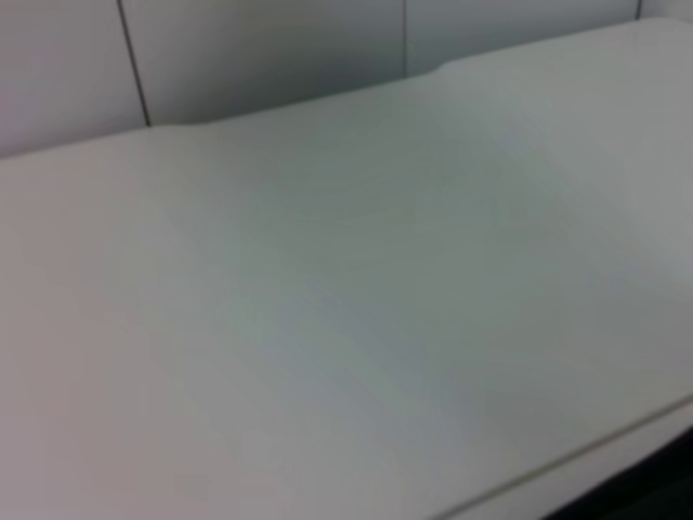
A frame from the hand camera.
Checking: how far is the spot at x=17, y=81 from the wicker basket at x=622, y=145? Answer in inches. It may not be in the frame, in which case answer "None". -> None
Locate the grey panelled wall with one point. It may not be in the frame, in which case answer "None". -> x=260, y=53
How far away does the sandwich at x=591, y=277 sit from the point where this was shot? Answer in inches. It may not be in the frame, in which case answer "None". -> None
